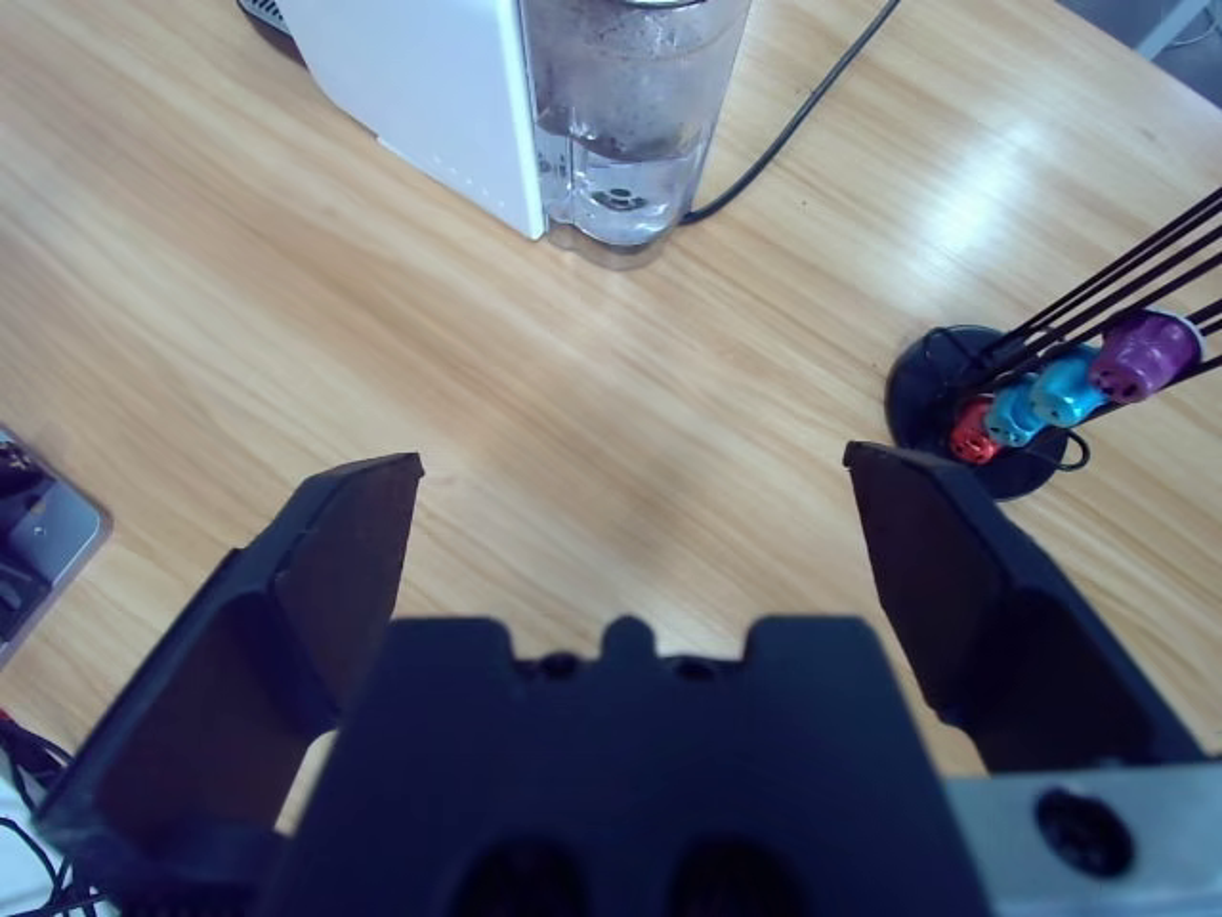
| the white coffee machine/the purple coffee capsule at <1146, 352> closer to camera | the purple coffee capsule |
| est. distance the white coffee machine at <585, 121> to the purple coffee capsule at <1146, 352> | 0.245m |
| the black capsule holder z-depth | 0.340m |
